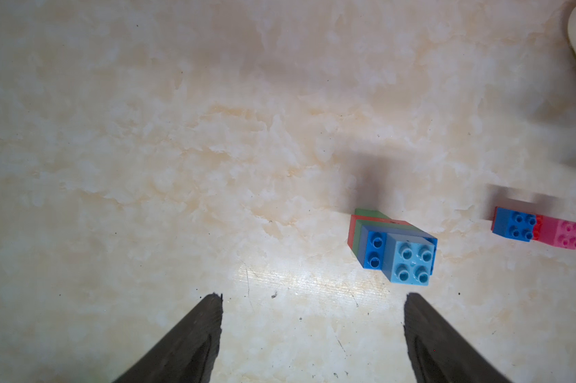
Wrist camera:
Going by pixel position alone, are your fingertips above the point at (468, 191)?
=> no
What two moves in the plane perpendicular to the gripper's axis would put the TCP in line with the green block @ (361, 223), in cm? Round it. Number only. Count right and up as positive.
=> (5, -4)
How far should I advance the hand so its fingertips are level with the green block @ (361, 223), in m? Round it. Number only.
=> 0.12
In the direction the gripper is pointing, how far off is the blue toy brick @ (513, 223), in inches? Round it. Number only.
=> 6
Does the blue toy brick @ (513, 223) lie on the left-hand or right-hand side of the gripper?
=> right
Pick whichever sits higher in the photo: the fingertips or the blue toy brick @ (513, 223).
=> the blue toy brick @ (513, 223)
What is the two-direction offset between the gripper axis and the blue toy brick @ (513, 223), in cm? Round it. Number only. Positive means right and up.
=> (24, -8)
